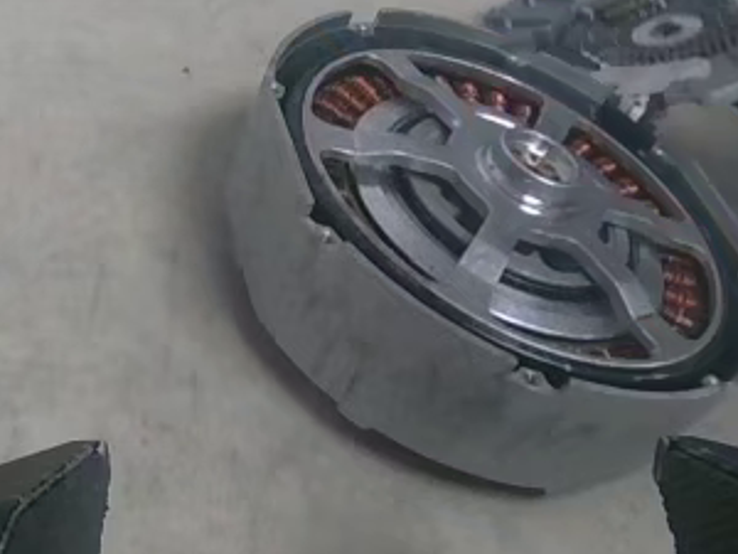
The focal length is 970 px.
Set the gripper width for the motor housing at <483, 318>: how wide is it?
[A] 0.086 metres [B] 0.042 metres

[A] 0.086 metres

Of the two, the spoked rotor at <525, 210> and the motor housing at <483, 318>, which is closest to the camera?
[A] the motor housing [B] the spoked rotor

[A] the motor housing

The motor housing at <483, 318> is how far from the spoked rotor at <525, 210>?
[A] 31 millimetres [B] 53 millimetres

[A] 31 millimetres

